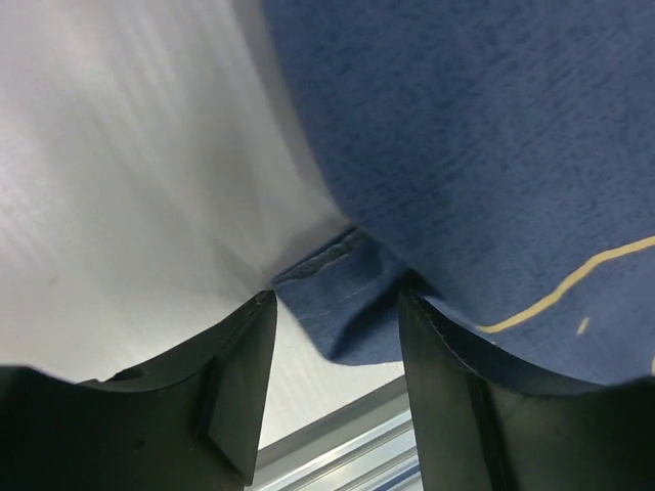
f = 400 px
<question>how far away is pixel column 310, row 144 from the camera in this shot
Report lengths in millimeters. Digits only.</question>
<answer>117</answer>
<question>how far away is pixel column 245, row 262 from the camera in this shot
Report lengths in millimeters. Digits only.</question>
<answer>134</answer>
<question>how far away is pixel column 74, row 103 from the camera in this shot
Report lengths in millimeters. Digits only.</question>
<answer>94</answer>
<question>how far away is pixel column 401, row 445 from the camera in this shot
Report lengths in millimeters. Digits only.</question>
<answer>237</answer>
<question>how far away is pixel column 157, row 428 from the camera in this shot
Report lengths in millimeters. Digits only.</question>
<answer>53</answer>
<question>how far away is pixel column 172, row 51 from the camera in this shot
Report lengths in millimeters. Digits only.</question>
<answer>97</answer>
